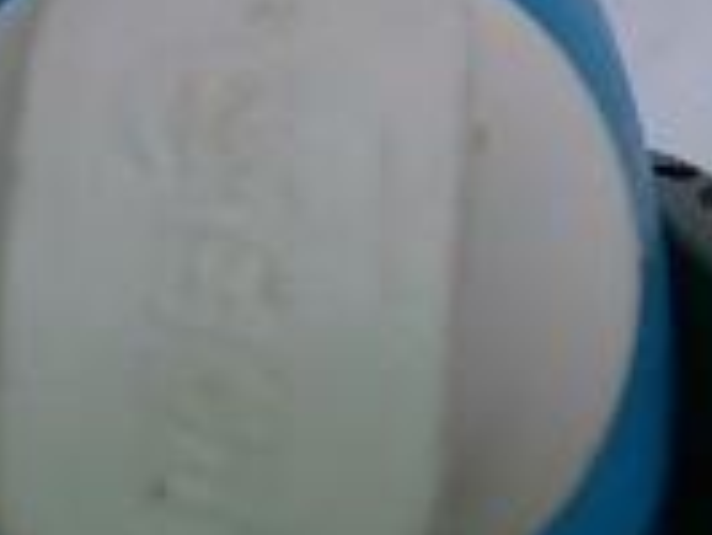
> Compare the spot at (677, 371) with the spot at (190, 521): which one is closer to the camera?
Closer: the spot at (190, 521)
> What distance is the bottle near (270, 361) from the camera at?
I'd say 69 millimetres.
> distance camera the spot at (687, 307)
It's roughly 96 millimetres from the lens.
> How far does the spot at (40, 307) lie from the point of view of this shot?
Its depth is about 69 millimetres.
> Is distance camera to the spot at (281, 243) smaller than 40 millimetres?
no
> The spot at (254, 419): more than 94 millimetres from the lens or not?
no
